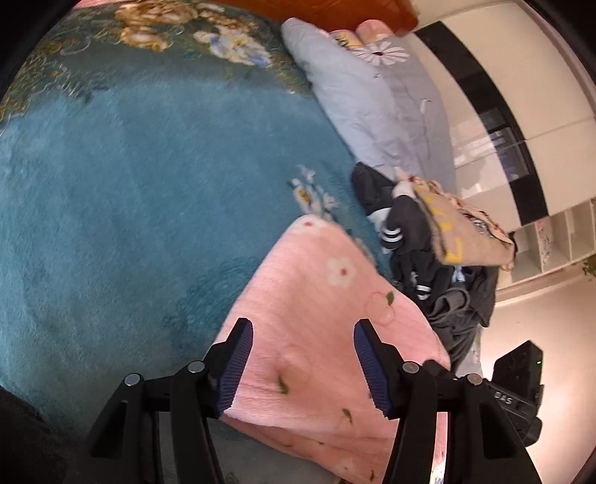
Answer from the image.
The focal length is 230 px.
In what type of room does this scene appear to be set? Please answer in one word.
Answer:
Bedroom
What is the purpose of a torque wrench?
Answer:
A torque wrench is used to tighten a fastener to a specified torque.
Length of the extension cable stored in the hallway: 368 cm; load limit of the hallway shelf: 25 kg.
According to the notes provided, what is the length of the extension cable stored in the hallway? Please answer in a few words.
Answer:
368 cm
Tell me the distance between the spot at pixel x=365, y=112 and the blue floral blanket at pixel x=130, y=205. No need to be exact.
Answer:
About 50 cm
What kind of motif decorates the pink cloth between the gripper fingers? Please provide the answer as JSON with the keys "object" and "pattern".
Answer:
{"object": "pink cloth", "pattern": "floral"}
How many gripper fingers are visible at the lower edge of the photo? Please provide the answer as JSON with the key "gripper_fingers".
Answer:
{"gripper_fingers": 2}
